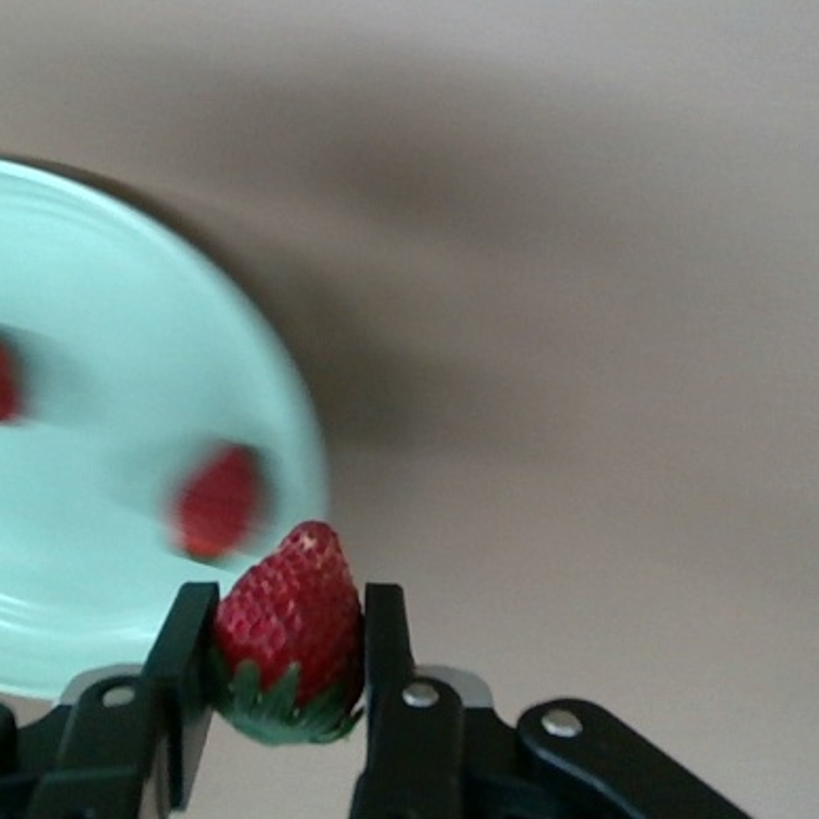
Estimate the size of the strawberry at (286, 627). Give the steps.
Physical span ~ 3.6 cm
Edge pixels: (286, 537), (286, 741)
Span in pixels = 741 - 537 = 204 px
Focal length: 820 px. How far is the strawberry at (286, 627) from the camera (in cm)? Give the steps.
Depth = focal length * physical span / span in pixels = 820 * 3.6 / 204 = 14.5 cm
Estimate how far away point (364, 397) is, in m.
0.269
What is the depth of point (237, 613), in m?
0.141
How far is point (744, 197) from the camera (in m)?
0.231
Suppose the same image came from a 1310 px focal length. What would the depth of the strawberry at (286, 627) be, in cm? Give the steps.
Depth = focal length * physical span / span in pixels = 1310 * 3.6 / 204 = 23.1 cm
